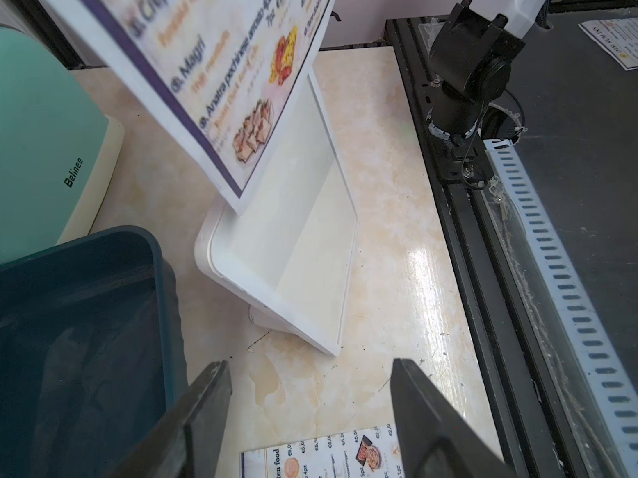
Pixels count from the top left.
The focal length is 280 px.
Viewed through the wrist-mounted camera, the mint toaster is displaced vertically from the gripper's boresight by 0.9 inches up.
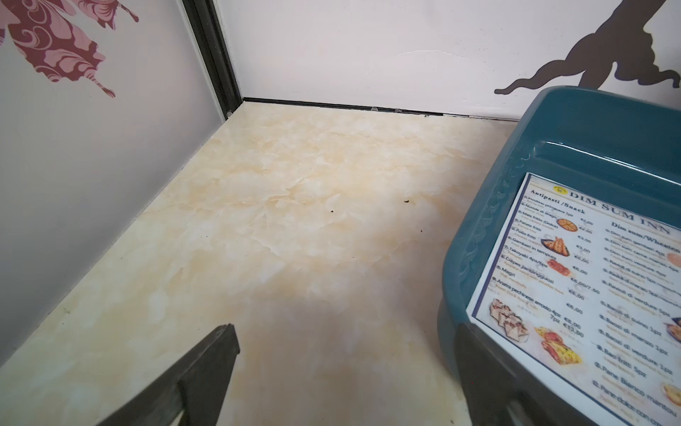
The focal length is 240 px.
Viewed through the wrist-mounted camera, the dark teal tray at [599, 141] is displaced vertically from the gripper's boresight by 0.9 inches up.
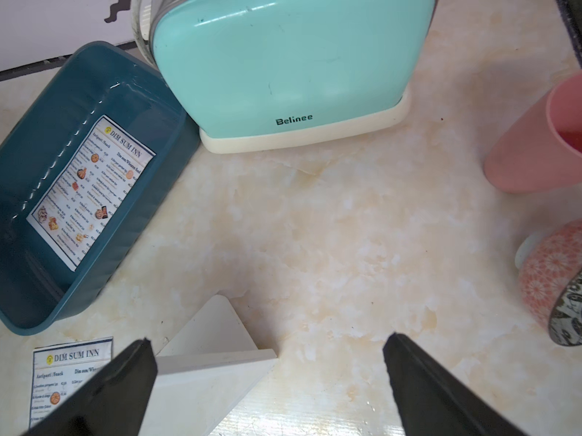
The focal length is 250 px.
Viewed through the wrist-mounted camera, the mint-green Belinee toaster is displaced vertically from the gripper's boresight by 3.6 inches up.
